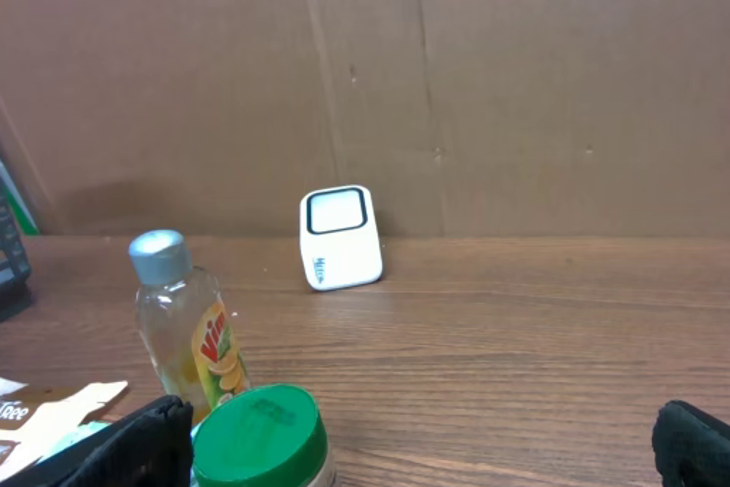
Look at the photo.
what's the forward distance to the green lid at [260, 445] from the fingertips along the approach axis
Approximately 9.6 cm.
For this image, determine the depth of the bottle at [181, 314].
It's about 28.7 cm away.
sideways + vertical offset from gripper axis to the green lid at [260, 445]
I'd say 8.8 cm left and 11.1 cm down.
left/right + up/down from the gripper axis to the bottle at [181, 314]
Move 16.0 cm left and 8.3 cm down.
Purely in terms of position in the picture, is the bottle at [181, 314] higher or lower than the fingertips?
The bottle at [181, 314] is higher in the picture.
